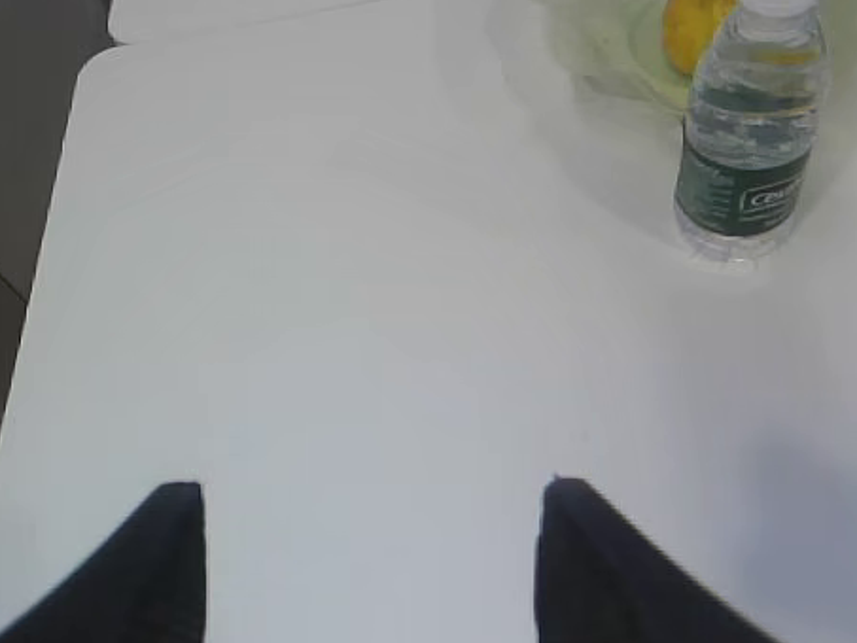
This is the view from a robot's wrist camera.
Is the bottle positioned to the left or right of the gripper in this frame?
right

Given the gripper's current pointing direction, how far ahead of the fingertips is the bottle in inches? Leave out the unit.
12.4

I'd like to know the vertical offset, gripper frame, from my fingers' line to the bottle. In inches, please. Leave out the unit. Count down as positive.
-0.6

